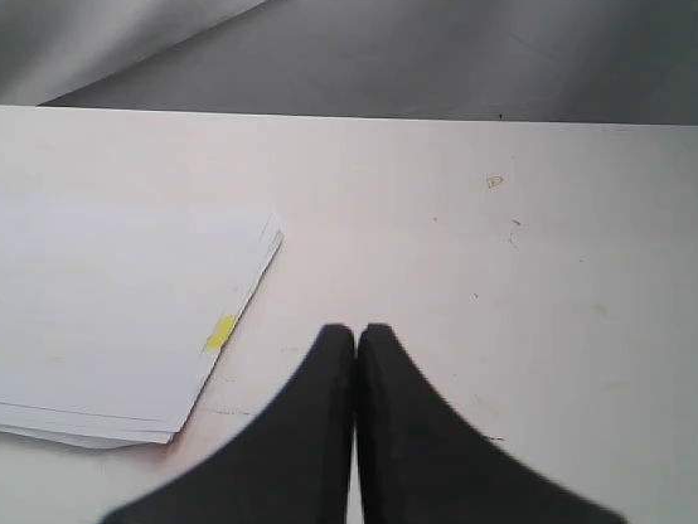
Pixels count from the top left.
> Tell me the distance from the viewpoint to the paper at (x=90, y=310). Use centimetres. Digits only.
40.8
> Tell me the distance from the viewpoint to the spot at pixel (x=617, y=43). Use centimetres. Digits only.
83.8
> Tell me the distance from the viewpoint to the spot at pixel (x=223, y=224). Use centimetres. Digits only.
48.9
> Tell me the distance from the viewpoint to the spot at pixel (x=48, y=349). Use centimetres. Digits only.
37.9
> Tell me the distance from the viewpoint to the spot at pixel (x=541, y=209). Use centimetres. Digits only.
50.4
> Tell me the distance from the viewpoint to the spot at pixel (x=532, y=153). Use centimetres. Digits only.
58.6
